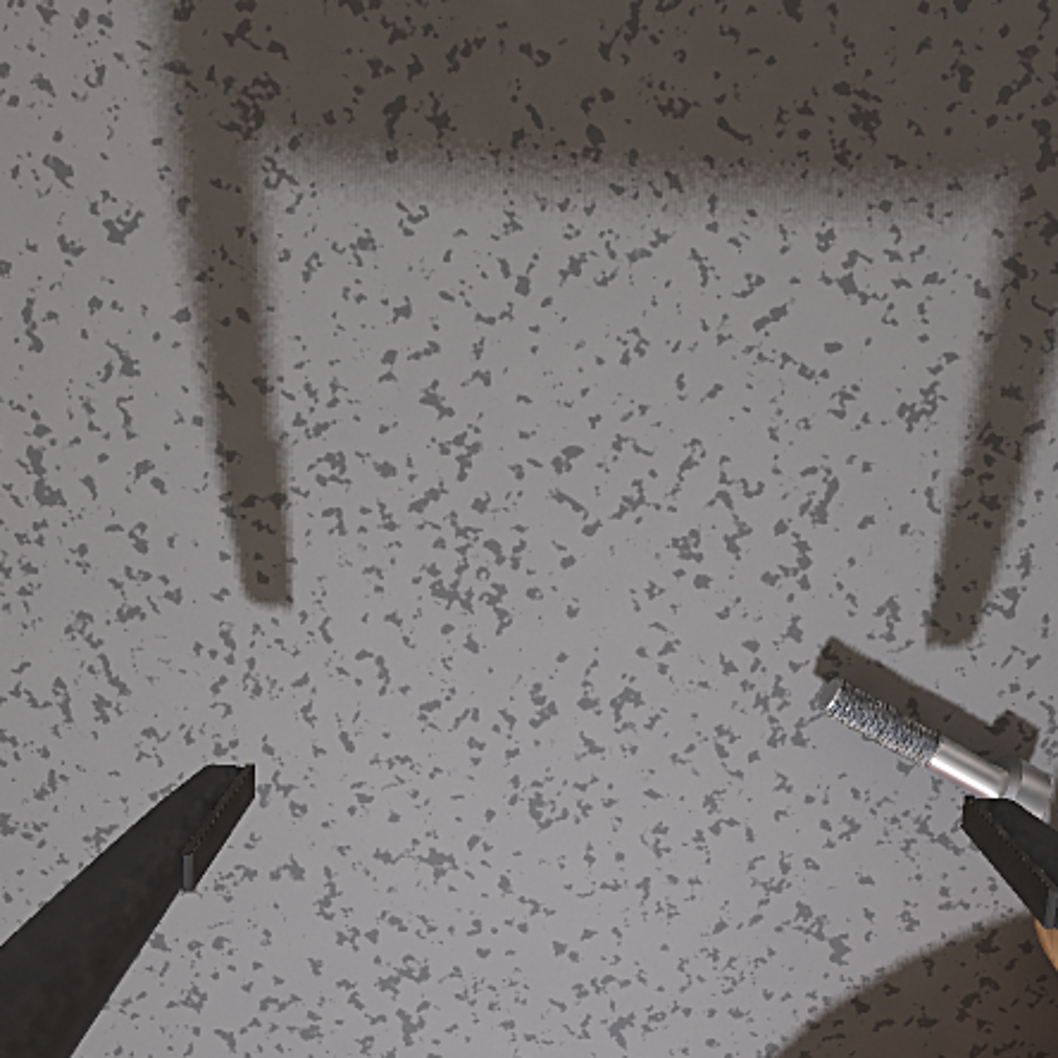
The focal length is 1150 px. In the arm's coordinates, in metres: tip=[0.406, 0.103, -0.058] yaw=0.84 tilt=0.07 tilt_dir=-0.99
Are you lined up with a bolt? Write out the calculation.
Bolt: at (937, 749)
Spot straight below the gripper: (605, 724)
Gap right in the image ≈ 0.050 m
Gap up in the image ≈ 0.002 m
Image right, in the arm's axes = (cos(yaw), sin(yaw)) = (cos(0.84), sin(0.84)) = (0.667, 0.745)
Image up, in the arm's axes = (-sin(yaw), cos(yaw)) = (-0.745, 0.667)
Move = gap right × image right + gap up × image up = 0.050 × (0.667, 0.745) + 0.002 × (-0.745, 0.667) = (0.032, 0.039) m
Goal = tip + move = (0.406, 0.103) + (0.032, 0.039) = (0.438, 0.142) m
Distance to move = √(0.032² + 0.039²) = 0.050 m
Lined up (within 0.02 m)? 0.050 ≥ 0.02, so no
